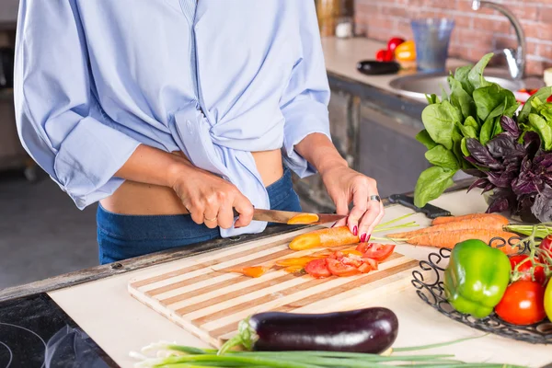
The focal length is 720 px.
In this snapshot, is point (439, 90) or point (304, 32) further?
point (439, 90)

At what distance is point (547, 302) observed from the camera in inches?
39.8

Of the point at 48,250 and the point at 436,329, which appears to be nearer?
the point at 436,329

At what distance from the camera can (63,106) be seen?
1345 millimetres

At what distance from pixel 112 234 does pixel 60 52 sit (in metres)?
0.39

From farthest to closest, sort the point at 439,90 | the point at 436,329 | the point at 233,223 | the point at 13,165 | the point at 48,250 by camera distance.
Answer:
the point at 13,165 > the point at 48,250 > the point at 439,90 > the point at 233,223 > the point at 436,329

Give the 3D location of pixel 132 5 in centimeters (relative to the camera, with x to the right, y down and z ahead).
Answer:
(-27, -33, 134)

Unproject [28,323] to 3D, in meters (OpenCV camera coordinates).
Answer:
(-0.37, 0.21, 1.09)

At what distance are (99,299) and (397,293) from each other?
1.59ft

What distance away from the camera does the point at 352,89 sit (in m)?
2.89

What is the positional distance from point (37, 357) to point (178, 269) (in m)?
0.31

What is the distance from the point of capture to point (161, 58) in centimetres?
137

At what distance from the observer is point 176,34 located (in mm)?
1384

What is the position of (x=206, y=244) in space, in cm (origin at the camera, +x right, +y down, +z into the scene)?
(-13, 11, 136)

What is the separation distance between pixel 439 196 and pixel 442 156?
84 millimetres

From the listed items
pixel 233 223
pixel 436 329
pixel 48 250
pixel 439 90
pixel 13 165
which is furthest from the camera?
pixel 13 165

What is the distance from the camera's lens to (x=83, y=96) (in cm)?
137

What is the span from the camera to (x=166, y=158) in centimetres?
137

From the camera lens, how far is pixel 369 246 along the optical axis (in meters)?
1.32

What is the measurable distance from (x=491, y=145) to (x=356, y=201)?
29 cm

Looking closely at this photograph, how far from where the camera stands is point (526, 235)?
1374mm

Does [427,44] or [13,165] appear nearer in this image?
[427,44]

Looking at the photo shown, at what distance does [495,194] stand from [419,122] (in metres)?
1.06
